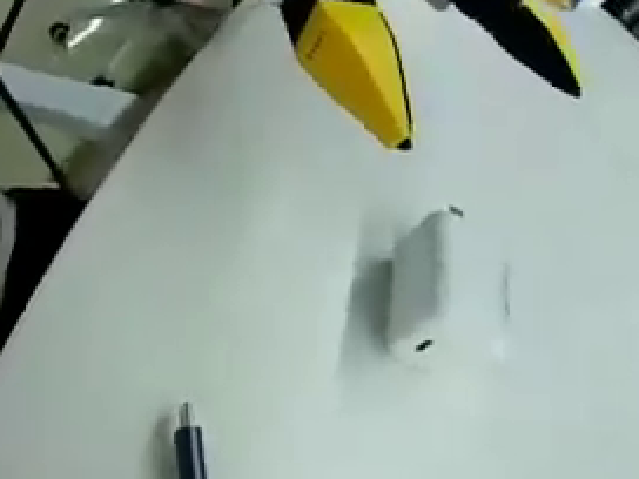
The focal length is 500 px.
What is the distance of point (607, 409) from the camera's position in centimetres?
22.3

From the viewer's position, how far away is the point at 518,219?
269 mm

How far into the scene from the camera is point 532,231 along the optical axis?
27.0 cm

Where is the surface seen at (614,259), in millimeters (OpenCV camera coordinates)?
(213, 0, 312)

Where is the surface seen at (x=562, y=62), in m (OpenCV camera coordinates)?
(0.109, -0.082, 0.190)

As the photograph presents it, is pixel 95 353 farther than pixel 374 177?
No

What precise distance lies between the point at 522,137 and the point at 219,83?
0.735ft

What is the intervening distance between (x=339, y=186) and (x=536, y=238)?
0.13 meters

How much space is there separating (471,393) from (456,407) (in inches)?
0.42

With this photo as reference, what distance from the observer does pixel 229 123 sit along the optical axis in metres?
0.21

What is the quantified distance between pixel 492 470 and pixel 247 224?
5.20 inches

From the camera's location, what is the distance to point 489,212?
0.849 feet

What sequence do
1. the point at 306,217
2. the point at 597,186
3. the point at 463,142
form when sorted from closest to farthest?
1. the point at 306,217
2. the point at 463,142
3. the point at 597,186

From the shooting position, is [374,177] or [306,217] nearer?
[306,217]

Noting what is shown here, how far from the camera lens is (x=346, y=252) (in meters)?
0.20

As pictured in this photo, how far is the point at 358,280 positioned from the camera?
0.19 metres

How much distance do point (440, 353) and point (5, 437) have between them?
0.14m

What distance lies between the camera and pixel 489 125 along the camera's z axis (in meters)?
0.32

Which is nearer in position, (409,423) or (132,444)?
(132,444)

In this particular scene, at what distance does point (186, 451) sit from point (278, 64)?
20.3cm

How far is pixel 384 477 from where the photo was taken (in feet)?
0.49

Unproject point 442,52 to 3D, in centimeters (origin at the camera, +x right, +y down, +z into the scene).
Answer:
(10.1, -14.9, 36.4)

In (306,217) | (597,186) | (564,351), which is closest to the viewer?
(306,217)
